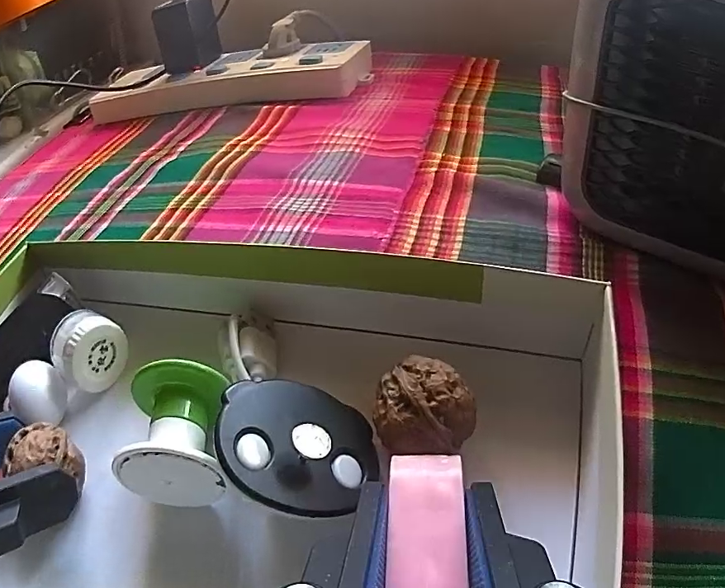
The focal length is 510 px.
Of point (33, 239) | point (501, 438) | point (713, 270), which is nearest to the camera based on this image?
point (501, 438)

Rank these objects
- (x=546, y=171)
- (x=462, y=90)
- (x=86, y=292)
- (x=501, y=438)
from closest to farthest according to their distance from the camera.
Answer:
(x=501, y=438) → (x=86, y=292) → (x=546, y=171) → (x=462, y=90)

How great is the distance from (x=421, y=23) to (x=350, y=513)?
47.0 cm

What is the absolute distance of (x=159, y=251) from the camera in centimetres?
18.0

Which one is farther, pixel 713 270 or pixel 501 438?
pixel 713 270

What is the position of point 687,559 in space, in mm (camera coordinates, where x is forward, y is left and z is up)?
(105, -89, -71)

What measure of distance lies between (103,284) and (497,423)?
6.68 inches

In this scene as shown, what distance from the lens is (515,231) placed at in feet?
0.703

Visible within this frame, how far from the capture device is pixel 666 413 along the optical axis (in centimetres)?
14.0

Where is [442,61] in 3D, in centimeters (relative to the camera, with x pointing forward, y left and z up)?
(40.8, -6.3, 20.5)

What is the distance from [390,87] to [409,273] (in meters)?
0.260

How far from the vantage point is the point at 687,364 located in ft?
0.503

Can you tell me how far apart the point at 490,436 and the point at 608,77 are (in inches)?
5.27

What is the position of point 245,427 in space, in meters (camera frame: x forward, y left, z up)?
(0.123, 0.030, -0.033)

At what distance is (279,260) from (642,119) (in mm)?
137

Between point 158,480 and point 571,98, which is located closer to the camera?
point 158,480

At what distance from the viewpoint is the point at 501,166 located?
25.9cm

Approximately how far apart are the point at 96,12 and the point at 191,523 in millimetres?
632

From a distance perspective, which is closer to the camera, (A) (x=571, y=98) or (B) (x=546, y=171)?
(A) (x=571, y=98)

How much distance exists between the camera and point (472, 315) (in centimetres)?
15.6

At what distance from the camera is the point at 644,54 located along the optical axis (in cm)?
14.5

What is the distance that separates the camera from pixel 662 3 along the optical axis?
13.1 centimetres

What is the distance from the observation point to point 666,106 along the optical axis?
0.150 metres
